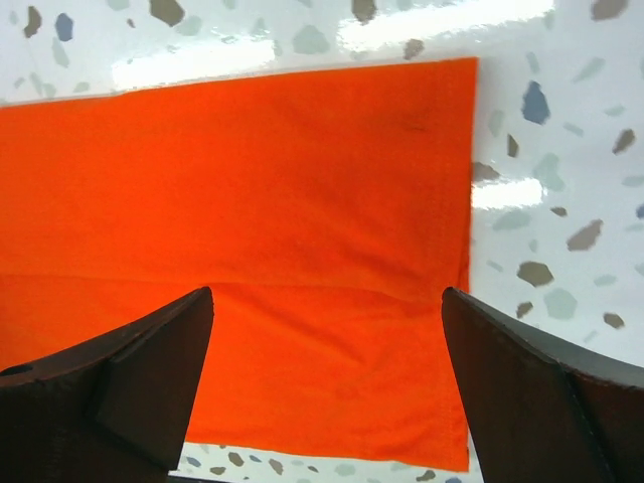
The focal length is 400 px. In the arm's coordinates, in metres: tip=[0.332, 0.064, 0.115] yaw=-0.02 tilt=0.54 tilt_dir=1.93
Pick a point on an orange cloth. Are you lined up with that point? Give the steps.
Orange cloth: at (307, 195)
Spot straight below the gripper: (364, 215)
Error right in the picture ≈ -0.036 m
Error up in the picture ≈ 0.011 m
Picture right, in the arm's axes = (cos(yaw), sin(yaw)) = (cos(-0.02), sin(-0.02)) = (1.000, -0.020)
Picture up, in the arm's axes = (-sin(yaw), cos(yaw)) = (0.020, 1.000)
Move = error right × picture right + error up × picture up = -0.036 × (1.000, -0.020) + 0.011 × (0.020, 1.000) = (-0.036, 0.012) m
Target = tip + move = (0.332, 0.064) + (-0.036, 0.012) = (0.296, 0.076) m
Distance to move = √((-0.036)² + 0.012²) = 0.038 m
Lined up (within 0.02 m)? 0.038 ≥ 0.02, so no
